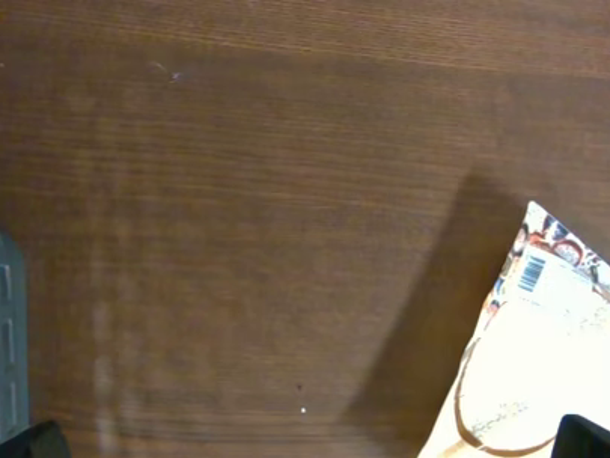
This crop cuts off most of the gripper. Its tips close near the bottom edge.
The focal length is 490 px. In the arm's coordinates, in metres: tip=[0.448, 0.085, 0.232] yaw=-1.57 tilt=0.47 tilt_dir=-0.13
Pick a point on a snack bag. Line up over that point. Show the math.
Snack bag: pixel (573, 338)
Spot straight below the gripper: (291, 323)
Error right in the picture ~ 0.183 m
Error up in the picture ~ -0.007 m
Picture right, in the arm's axes = (cos(yaw), sin(yaw)) = (cos(-1.57), sin(-1.57)) = (0.001, -1.000)
Picture up, in the arm's axes = (-sin(yaw), cos(yaw)) = (1.000, 0.001)
Move = error right * picture right + error up * picture up = 0.183 * (0.001, -1.000) + (-0.007) * (1.000, 0.001) = (-0.007, -0.183) m
Goal = tip + move = (0.448, 0.085) + (-0.007, -0.183) = (0.441, -0.098) m
Distance to move = sqrt((-0.007)**2 + (-0.183)**2) = 0.183 m
Lined up to begin with (within 0.02 m)? 0.183 >= 0.02, so no
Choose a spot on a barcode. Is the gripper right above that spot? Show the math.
Barcode: pixel (535, 262)
Spot straight below the gripper: (291, 323)
Error right in the picture ~ 0.160 m
Error up in the picture ~ 0.042 m
Picture right, in the arm's axes = (cos(yaw), sin(yaw)) = (cos(-1.57), sin(-1.57)) = (0.001, -1.000)
Picture up, in the arm's axes = (-sin(yaw), cos(yaw)) = (1.000, 0.001)
Move = error right * picture right + error up * picture up = 0.160 * (0.001, -1.000) + 0.042 * (1.000, 0.001) = (0.042, -0.160) m
Goal = tip + move = (0.448, 0.085) + (0.042, -0.160) = (0.490, -0.075) m
Distance to move = sqrt(0.042**2 + (-0.160)**2) = 0.165 m
Lined up (within 0.02 m)? 0.165 >= 0.02, so no
